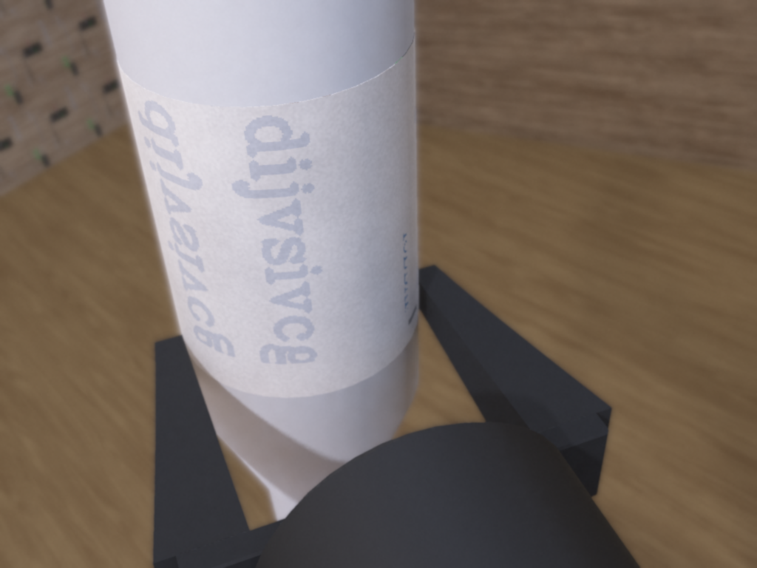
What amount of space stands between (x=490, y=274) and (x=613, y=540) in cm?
194.4

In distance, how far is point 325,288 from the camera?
19.5 cm

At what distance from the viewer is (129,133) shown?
125.86 inches

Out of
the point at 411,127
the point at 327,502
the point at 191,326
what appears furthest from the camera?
the point at 191,326

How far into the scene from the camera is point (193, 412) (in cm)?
20.4

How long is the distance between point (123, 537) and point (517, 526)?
1.615 meters

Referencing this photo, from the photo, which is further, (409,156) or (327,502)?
(409,156)

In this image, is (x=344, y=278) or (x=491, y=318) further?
(x=491, y=318)

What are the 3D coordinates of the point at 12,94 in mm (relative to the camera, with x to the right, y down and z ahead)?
(-1148, -594, 2925)

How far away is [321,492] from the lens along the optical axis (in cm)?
15.9

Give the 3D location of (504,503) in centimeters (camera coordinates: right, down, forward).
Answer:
(2.0, 3.5, 15.1)

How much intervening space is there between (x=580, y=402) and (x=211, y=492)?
0.258 ft

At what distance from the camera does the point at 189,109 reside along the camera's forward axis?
0.554 ft

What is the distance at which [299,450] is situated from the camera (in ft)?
0.742

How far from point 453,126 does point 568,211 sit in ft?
2.013

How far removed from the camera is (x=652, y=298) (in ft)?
6.259

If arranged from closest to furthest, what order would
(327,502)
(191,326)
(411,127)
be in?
1. (327,502)
2. (411,127)
3. (191,326)

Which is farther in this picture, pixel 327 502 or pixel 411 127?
pixel 411 127

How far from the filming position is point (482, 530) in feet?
0.478

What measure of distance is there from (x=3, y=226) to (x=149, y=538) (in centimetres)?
148.9

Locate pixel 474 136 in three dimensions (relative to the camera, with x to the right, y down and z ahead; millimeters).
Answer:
(274, -422, 2674)

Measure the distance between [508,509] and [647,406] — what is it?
158.6cm

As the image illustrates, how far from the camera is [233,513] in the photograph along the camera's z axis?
7.06 inches
